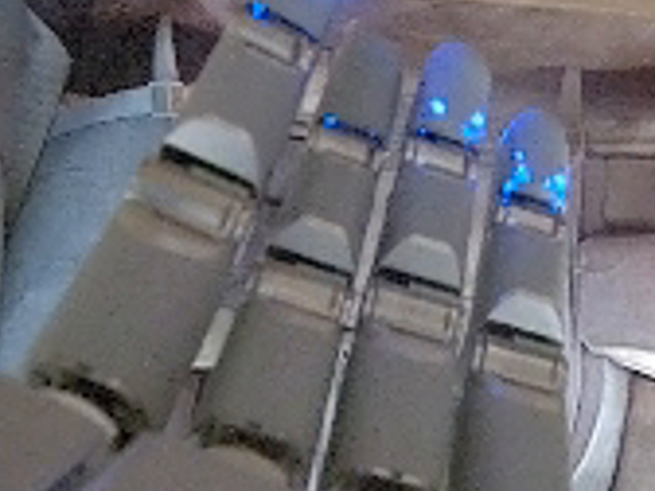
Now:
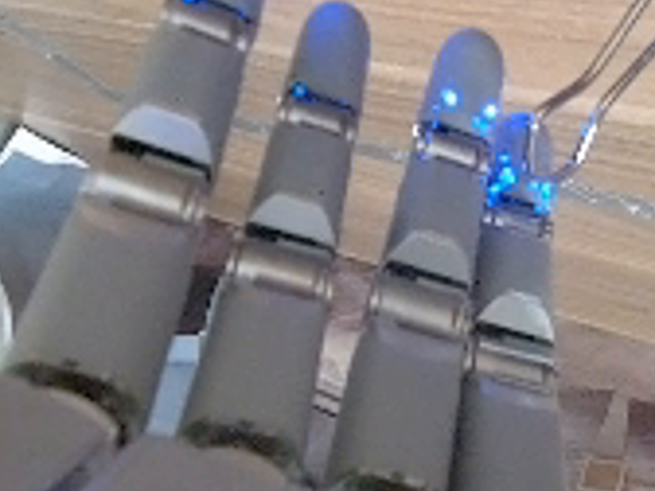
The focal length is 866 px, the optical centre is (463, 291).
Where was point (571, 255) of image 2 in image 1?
out of view
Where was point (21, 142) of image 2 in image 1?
out of view
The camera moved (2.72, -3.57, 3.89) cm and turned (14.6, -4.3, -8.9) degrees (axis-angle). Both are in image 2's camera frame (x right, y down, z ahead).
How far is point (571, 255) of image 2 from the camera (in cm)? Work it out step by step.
Same point in image 1: out of view, so can't triangulate
Depth ~ 45.8 cm
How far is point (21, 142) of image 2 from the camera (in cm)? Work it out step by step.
Same point in image 1: out of view, so can't triangulate
Depth ~ 68.9 cm
